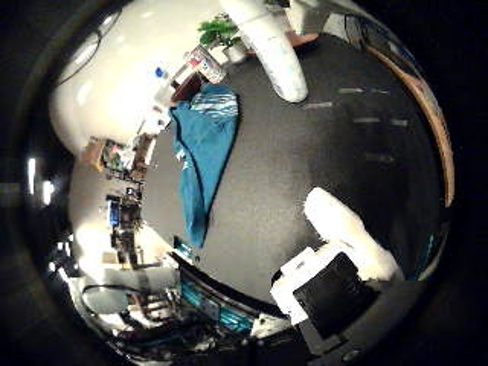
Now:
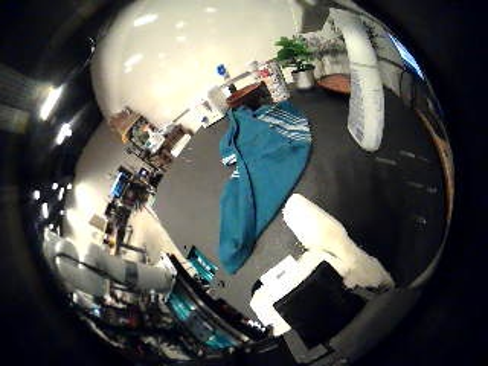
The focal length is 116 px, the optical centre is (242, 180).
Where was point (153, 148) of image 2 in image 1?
[128, 165]
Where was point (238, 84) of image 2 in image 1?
[181, 78]
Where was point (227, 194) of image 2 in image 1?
[183, 183]
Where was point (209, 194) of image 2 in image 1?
[175, 189]
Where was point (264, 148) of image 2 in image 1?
[201, 134]
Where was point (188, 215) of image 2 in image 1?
[166, 212]
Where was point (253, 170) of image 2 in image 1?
[197, 156]
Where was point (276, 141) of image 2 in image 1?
[207, 124]
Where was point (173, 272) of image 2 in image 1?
[175, 266]
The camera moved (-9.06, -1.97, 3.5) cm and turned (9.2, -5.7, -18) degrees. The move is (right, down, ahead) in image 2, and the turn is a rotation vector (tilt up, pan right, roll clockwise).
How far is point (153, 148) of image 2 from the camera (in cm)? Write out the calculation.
Match in image 1: (128, 165)
Lens distortion: too large to triangulate
Estimated depth ~ 114.0 cm
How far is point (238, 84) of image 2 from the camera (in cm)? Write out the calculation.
Match in image 1: (181, 78)
Lens distortion: too large to triangulate
Estimated depth ~ 66.1 cm
